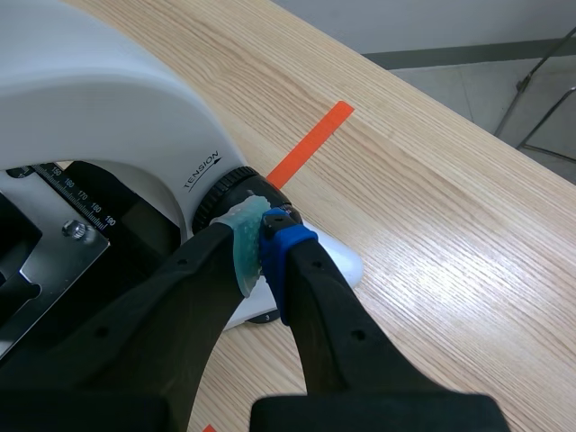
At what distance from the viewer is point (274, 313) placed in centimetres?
30.7

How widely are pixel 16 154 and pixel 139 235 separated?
0.078 meters

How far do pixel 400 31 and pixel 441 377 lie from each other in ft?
4.795

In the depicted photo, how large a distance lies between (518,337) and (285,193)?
0.845 feet

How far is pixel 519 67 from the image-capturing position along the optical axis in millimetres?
1607

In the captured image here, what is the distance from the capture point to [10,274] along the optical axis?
156 millimetres

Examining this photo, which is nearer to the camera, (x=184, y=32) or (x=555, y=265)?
(x=555, y=265)

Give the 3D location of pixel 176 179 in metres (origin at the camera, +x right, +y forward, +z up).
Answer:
(-0.057, 0.171, 0.017)

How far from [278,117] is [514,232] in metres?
0.276

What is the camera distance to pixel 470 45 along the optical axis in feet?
4.876

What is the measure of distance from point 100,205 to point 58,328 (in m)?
0.058

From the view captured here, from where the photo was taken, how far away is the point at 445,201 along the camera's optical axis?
1.188 ft

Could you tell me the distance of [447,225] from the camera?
353 mm

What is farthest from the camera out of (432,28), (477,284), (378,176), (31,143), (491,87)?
(491,87)

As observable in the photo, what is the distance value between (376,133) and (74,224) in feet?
1.041

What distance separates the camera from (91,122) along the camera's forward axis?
11.5cm

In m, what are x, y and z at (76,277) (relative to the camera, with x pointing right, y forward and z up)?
(-0.097, 0.156, -0.028)

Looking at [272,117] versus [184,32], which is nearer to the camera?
[272,117]

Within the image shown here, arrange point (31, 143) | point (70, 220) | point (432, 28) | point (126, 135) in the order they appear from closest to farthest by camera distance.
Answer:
1. point (31, 143)
2. point (126, 135)
3. point (70, 220)
4. point (432, 28)

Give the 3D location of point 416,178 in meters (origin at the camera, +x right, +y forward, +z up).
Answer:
(0.130, 0.372, 0.038)

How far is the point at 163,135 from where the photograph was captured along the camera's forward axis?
5.75 inches

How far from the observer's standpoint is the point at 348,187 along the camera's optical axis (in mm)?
373

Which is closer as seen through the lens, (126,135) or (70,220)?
(126,135)
